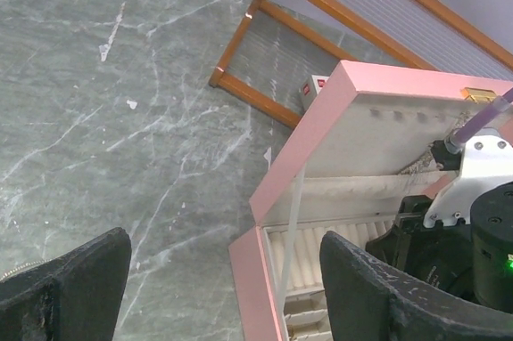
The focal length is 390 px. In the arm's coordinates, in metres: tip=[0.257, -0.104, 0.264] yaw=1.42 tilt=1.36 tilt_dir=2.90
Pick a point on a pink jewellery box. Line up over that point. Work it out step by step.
Pink jewellery box: pixel (386, 108)
Spot straight below the gripper: (125, 319)
Gap right in the image ~ 0.139 m
Gap up in the image ~ 0.134 m
Image right, in the arm's axes = (cos(yaw), sin(yaw)) = (cos(1.42), sin(1.42)) = (0.150, 0.989)
Image up, in the arm's axes = (-sin(yaw), cos(yaw)) = (-0.989, 0.150)
Move = gap right * image right + gap up * image up = 0.139 * (0.150, 0.989) + 0.134 * (-0.989, 0.150) = (-0.112, 0.158) m
New position = tip + move = (0.257, -0.104) + (-0.112, 0.158) = (0.145, 0.054) m
Distance to move = sqrt((-0.112)**2 + 0.158**2) = 0.194 m
Lined up already (within 0.02 m)? 0.194 >= 0.02, so no
